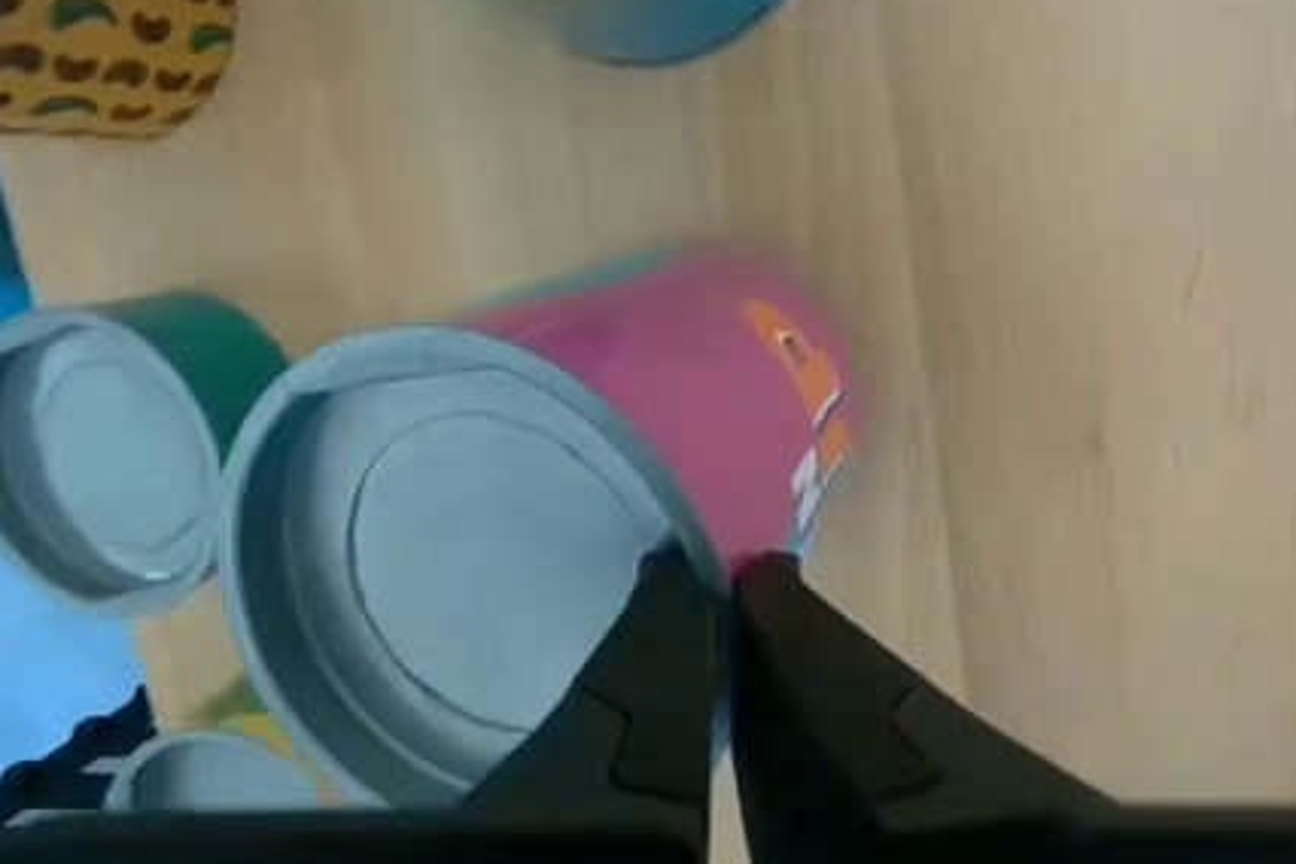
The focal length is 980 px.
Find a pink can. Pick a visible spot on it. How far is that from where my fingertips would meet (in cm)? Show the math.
Where the fingertips would meet: pixel (731, 593), depth ≈ 10.9 cm
Pink can: pixel (473, 457), depth ≈ 11.2 cm
Ahead = object depth − fingertip depth = 11.2 − 10.9 = 0.3 cm
Right of the fingertips ≈ -2.9 cm
Down from the fingertips ≈ -1.5 cm
Total distance = √(ahead² + right² + down²) = √(0.3² + (-2.9)² + (-1.5)²) = 3.3 cm
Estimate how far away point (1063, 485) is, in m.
0.22
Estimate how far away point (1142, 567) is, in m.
0.22
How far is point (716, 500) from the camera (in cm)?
10.1
